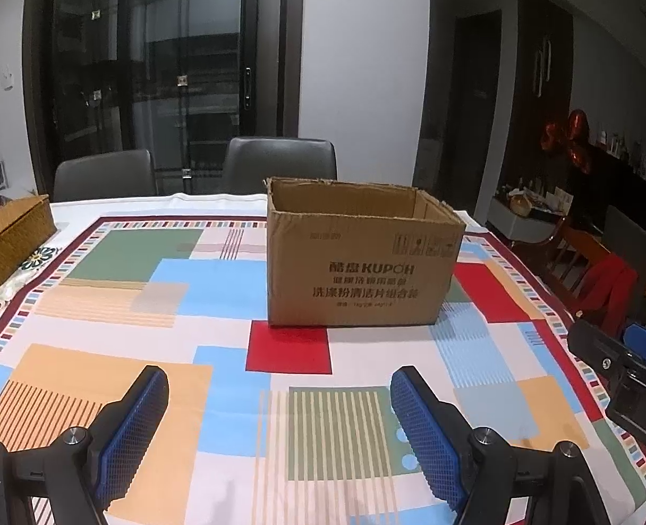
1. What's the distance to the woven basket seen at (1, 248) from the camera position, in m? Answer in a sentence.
By my estimate, the woven basket seen at (1, 248) is 0.385 meters from the camera.
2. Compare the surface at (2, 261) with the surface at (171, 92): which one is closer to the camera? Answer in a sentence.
The surface at (2, 261) and the surface at (171, 92) differ in depth, and the closer of them is the surface at (2, 261).
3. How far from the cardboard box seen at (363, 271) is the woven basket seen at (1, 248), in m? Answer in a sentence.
The estimated distance from the cardboard box seen at (363, 271) to the woven basket seen at (1, 248) is 0.638 meters.
